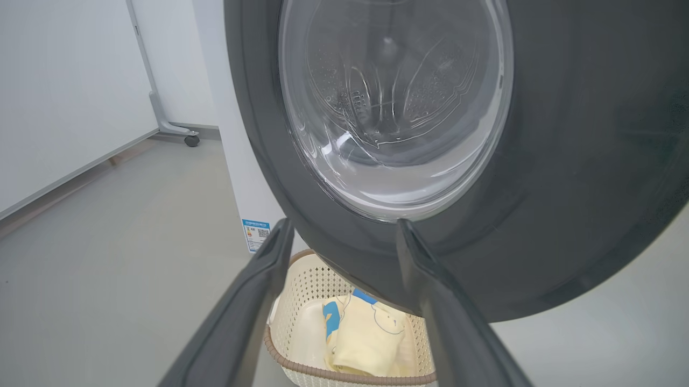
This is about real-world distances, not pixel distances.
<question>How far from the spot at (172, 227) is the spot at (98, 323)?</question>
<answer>Approx. 0.293 metres.</answer>
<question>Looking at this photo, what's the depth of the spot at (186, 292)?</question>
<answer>Approx. 0.586 metres.</answer>
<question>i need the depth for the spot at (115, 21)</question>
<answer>Approx. 0.918 metres.</answer>
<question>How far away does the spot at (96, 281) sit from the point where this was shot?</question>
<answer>Approx. 0.601 metres.</answer>
